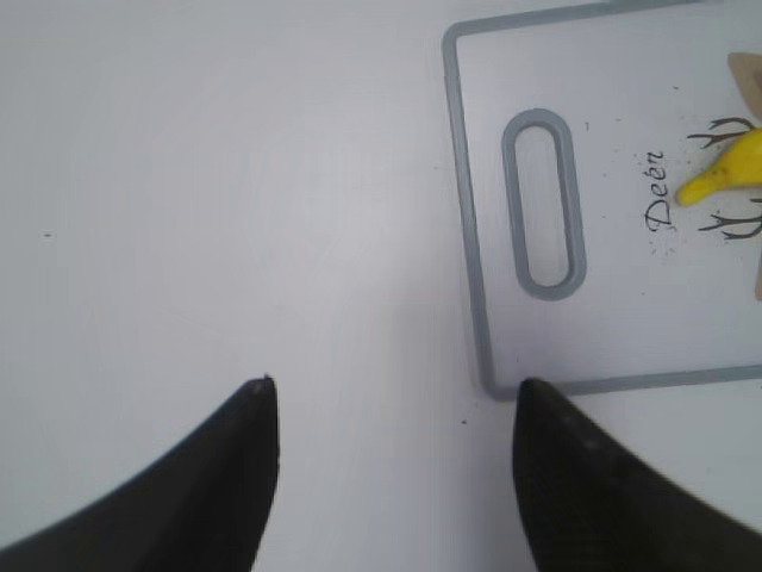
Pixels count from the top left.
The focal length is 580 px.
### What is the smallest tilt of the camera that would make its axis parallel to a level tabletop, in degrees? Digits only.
85

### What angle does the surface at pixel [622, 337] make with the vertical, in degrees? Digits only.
90

